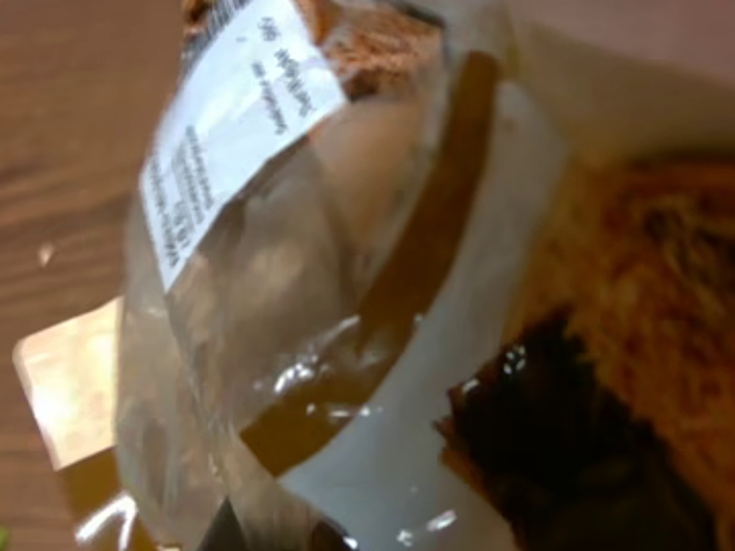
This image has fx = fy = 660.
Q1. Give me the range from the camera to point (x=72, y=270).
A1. 28.4 centimeters.

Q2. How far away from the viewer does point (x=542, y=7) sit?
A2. 25.3 centimeters.

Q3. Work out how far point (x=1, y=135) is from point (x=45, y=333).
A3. 9.1 centimeters.

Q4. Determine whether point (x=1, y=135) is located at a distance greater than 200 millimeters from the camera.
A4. Yes.

